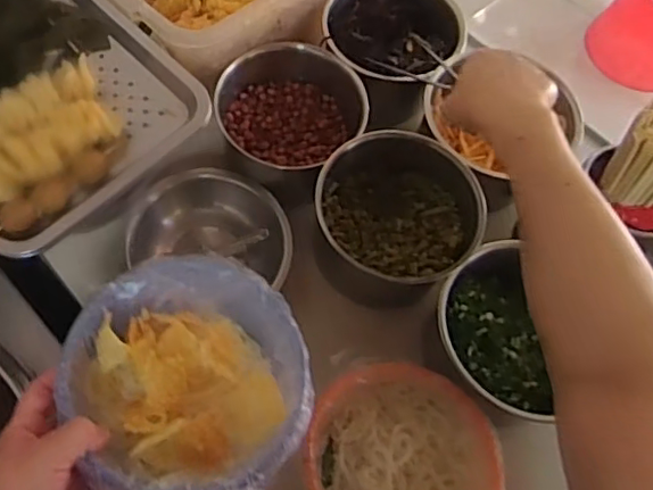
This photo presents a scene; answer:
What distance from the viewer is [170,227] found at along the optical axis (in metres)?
0.738

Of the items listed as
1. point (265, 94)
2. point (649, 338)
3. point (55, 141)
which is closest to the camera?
point (649, 338)

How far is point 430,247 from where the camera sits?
73.8cm

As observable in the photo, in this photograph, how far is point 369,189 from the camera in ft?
2.598

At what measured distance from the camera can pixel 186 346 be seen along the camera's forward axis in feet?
1.690

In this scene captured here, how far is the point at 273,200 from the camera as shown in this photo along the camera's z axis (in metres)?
0.761

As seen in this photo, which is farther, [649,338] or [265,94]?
[265,94]

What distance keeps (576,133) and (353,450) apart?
0.443 meters

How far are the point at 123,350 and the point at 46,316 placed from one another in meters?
0.298

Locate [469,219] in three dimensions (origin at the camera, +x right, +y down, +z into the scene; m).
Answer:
(0.155, -0.029, 0.749)

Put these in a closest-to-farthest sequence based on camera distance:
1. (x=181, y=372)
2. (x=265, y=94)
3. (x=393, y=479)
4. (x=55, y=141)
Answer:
(x=181, y=372), (x=55, y=141), (x=393, y=479), (x=265, y=94)

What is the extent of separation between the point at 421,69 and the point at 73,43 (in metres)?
0.407

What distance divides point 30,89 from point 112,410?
1.033 feet

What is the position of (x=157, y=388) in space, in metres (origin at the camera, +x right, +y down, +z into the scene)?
(-0.130, 0.110, 0.499)

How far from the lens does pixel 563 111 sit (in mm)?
819

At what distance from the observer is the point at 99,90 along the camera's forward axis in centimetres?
63.6

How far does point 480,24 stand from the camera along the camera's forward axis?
2062mm

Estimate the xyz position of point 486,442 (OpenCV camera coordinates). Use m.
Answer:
(0.151, 0.189, 0.681)

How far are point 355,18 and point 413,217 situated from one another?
0.263 m

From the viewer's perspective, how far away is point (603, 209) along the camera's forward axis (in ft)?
1.642

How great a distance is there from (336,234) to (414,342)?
0.163 m

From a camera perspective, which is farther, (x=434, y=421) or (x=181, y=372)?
(x=434, y=421)

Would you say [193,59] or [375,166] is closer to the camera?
[193,59]
